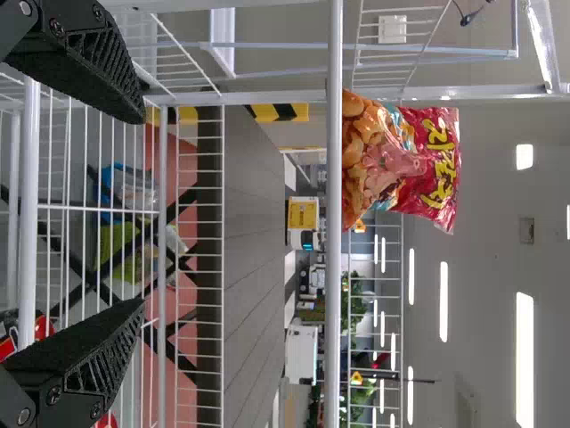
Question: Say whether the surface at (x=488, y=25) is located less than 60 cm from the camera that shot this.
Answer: no

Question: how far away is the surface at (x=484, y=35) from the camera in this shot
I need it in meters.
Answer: 1.423 m

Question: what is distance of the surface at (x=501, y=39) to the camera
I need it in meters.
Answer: 1.411 m

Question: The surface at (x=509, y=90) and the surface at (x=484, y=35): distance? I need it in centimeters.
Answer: 119.5 cm

